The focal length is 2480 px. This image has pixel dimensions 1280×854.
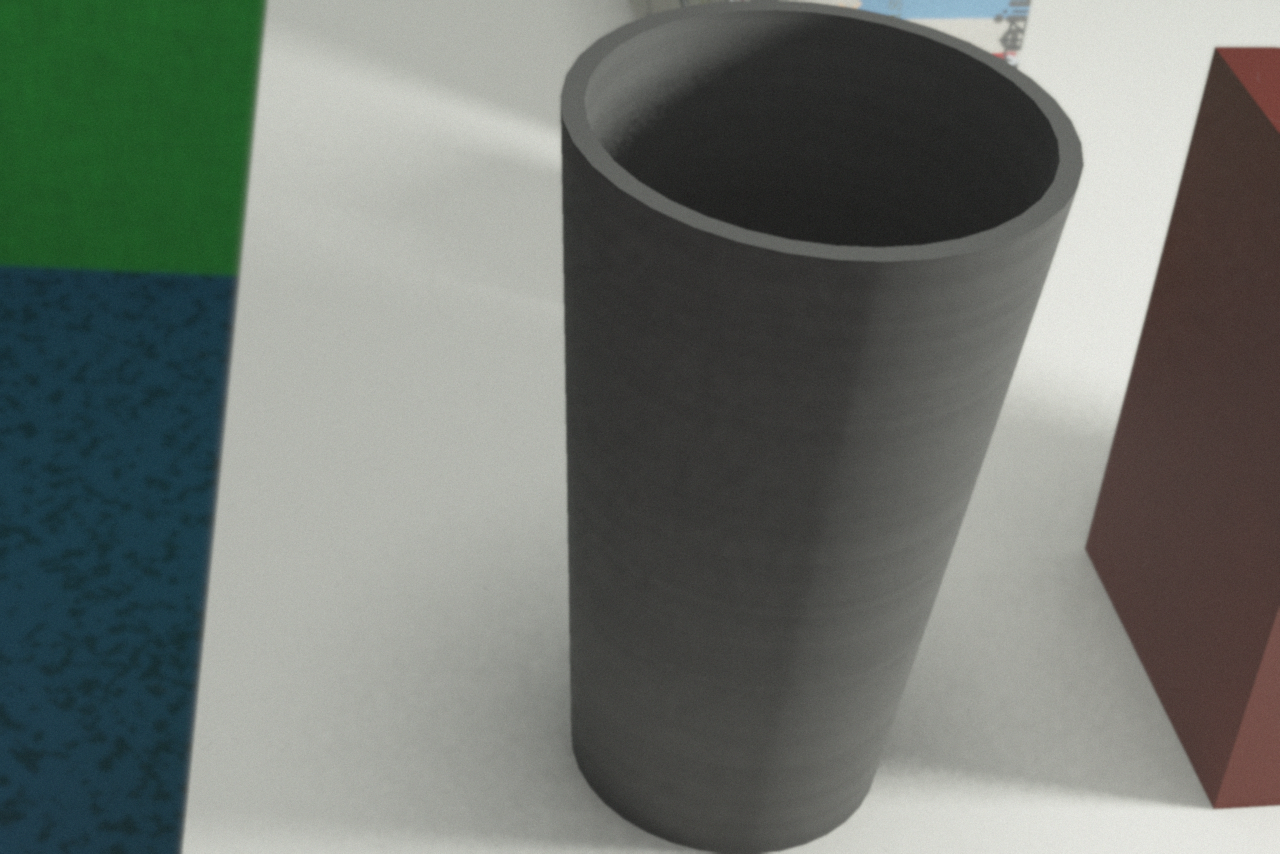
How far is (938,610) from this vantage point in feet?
1.310

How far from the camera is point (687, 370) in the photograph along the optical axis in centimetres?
29.7

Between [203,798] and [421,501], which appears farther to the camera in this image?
[421,501]

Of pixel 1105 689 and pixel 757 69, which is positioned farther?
pixel 1105 689

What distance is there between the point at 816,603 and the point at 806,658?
0.010 m

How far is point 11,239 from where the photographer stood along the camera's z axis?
117.6 centimetres

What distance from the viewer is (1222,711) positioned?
364 millimetres

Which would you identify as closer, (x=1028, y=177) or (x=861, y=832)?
(x=1028, y=177)

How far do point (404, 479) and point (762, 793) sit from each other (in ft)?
0.328

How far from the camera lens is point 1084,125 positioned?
538 mm

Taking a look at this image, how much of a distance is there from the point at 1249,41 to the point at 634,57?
0.298 metres

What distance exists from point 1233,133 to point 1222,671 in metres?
0.078

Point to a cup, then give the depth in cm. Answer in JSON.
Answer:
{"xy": [780, 389], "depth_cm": 29.4}

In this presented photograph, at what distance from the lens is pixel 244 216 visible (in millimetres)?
1177

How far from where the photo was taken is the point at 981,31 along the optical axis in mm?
495

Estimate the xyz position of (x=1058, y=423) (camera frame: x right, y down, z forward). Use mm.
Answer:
(75, -1, 445)

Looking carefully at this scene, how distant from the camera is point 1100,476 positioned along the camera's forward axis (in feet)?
1.422

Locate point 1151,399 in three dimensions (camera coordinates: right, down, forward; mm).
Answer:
(80, -4, 387)
